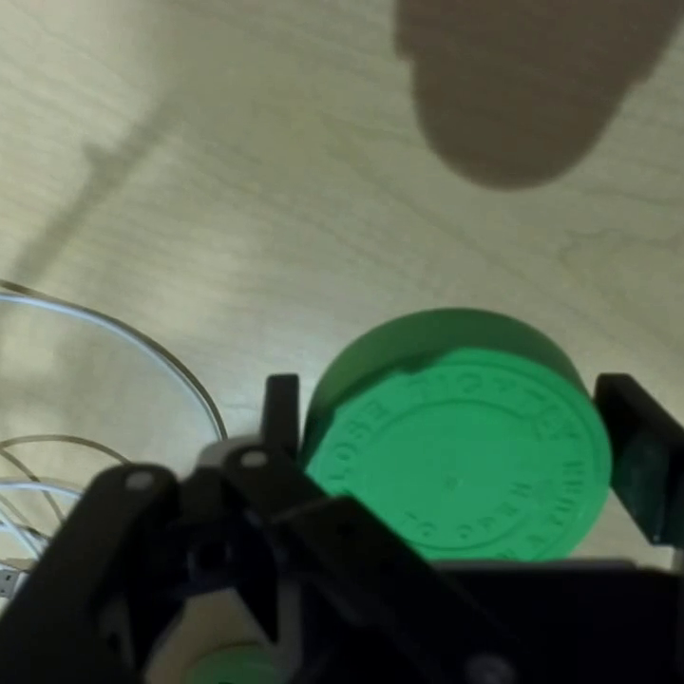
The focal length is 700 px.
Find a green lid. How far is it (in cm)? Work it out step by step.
Location: (456, 433)
Opposite edges: (344, 351), (595, 520)
Apparent size = √((595 - 344)² + (520 - 351)²) = 303 px
Real size ≈ 6.7 cm
Depth = focal length · real size / apparent size = 700 · 6.7 / 303 = 15.5 cm
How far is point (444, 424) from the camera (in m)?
0.15
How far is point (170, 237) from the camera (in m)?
0.28
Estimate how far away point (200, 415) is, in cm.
31.0
